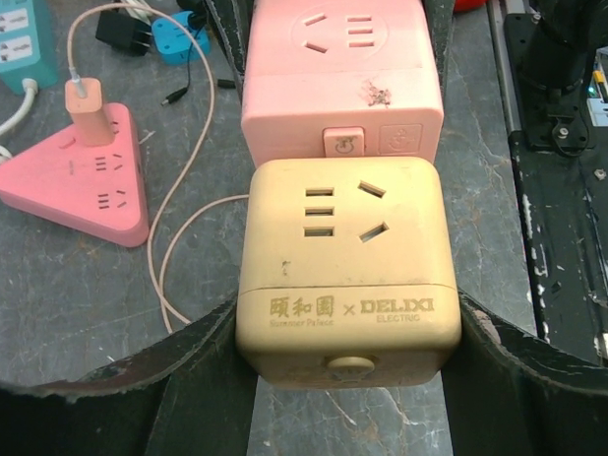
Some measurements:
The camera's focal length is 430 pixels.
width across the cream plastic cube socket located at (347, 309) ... 0.053 m
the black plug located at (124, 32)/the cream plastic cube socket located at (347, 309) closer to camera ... the cream plastic cube socket
